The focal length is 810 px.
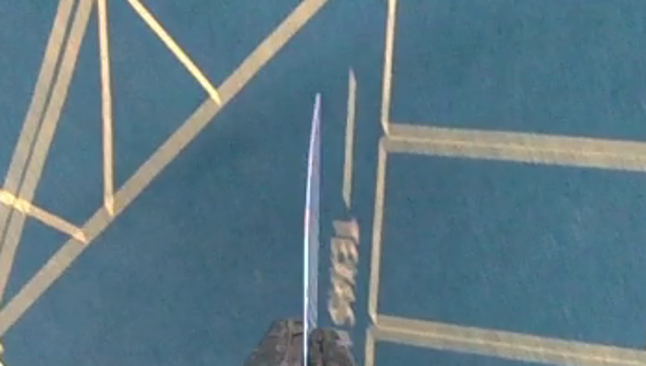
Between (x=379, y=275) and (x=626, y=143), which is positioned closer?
(x=626, y=143)

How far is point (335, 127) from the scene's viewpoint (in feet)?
0.84

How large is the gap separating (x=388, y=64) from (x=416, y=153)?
0.03 meters

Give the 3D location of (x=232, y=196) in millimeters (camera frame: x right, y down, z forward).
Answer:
(-30, 5, 271)

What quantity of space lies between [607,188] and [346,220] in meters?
0.08

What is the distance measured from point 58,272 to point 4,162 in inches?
1.76

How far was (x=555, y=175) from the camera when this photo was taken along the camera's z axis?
9.41 inches

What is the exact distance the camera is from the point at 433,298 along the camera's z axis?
257 mm

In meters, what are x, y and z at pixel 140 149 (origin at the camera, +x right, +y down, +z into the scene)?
(-0.063, -0.011, 0.279)

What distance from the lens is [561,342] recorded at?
24.7 cm

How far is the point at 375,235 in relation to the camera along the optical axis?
259mm

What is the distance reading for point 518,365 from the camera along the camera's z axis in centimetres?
25.2

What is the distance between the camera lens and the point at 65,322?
30.0 cm

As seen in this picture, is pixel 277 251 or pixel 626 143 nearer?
pixel 626 143

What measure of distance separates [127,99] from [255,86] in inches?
1.86

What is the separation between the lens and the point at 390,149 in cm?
25.3

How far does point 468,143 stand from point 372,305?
62 millimetres

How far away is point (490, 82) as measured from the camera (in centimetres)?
24.1

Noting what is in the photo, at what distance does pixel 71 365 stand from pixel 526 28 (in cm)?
20.4

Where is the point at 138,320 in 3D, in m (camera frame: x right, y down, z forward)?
(-0.067, 0.050, 0.290)
